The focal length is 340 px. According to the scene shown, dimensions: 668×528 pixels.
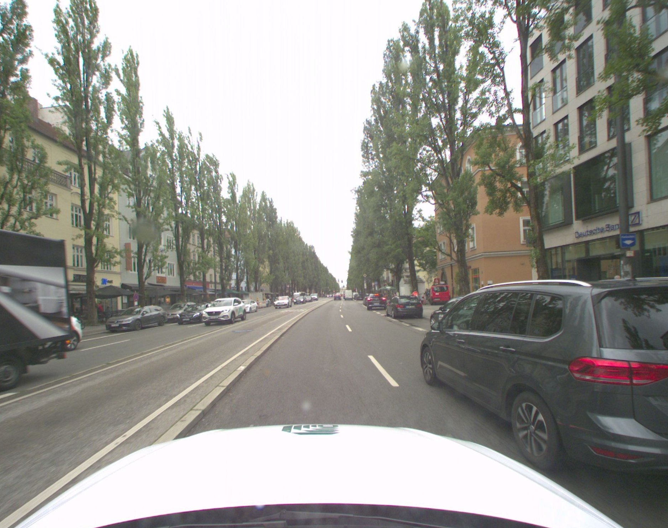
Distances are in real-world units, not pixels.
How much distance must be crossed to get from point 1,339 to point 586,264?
25.8 metres

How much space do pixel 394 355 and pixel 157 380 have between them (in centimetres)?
533

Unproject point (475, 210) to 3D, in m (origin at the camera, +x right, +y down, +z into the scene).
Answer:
(9.64, -3.52, 25.23)

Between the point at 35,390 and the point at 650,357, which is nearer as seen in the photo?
the point at 650,357

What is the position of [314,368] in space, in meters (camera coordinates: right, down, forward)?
(-0.42, 2.15, 7.02)

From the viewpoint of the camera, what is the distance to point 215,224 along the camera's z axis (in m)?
51.5

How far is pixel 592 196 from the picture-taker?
83.6ft

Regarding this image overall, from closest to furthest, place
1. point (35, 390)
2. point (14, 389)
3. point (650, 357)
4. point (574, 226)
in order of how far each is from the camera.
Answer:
1. point (650, 357)
2. point (35, 390)
3. point (14, 389)
4. point (574, 226)

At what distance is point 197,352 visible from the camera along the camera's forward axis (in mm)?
9085

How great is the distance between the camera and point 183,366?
717 centimetres

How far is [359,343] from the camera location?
35.0ft

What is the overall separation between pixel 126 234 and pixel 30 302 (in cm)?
3564

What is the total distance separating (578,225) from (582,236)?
74cm

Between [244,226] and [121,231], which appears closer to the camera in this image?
[121,231]

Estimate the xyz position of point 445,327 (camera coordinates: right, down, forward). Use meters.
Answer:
(1.57, 0.91, 5.03)

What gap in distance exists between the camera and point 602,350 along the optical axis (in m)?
2.51

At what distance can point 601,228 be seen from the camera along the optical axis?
20367 mm

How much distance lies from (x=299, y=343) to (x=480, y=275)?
3091 cm

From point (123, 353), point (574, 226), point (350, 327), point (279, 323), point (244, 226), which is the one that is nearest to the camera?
point (123, 353)

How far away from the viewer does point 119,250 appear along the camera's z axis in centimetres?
3020

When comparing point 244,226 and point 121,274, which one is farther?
point 244,226

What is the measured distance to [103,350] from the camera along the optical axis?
11353 millimetres

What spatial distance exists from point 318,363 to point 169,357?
394 centimetres
